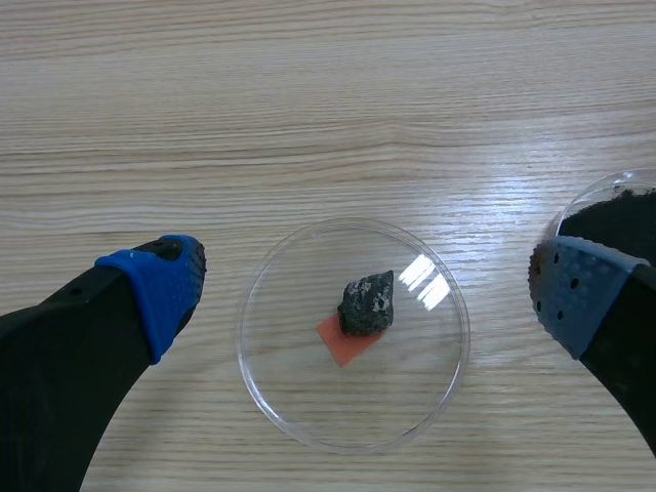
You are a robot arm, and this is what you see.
Judging by eye, the dark rock at x=365, y=312 is 6 in from the camera.
